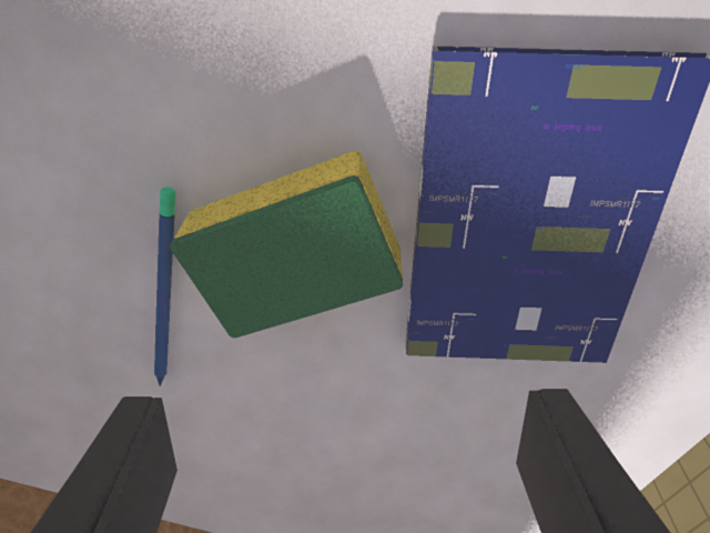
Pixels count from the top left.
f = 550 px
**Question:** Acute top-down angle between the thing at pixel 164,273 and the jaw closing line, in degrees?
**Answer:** About 77 deg

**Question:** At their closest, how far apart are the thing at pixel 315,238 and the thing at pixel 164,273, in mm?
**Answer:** About 7mm

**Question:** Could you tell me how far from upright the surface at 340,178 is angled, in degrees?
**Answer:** About 1 deg

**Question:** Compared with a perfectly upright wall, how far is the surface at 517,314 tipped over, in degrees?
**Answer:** About 90 deg

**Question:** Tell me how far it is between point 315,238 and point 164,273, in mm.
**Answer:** About 104mm

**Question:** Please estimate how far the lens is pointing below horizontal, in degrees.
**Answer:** About 56 deg

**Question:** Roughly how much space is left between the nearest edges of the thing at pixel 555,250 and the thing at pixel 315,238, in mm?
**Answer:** About 7mm

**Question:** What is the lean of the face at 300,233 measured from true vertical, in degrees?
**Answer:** About 90 deg

